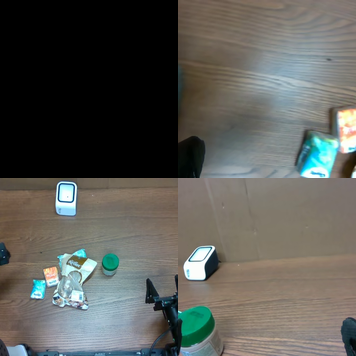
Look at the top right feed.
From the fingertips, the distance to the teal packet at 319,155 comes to 19 centimetres.
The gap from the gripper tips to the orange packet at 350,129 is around 22 centimetres.
